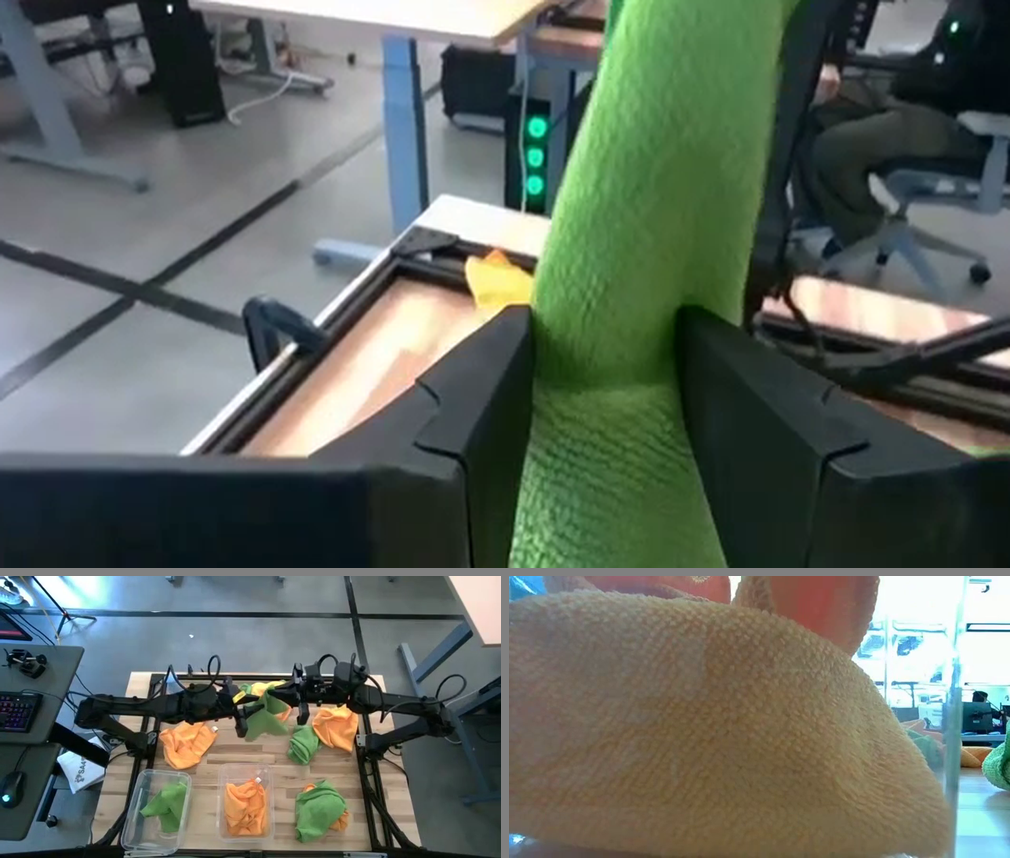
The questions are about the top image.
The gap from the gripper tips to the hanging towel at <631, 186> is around 3 centimetres.
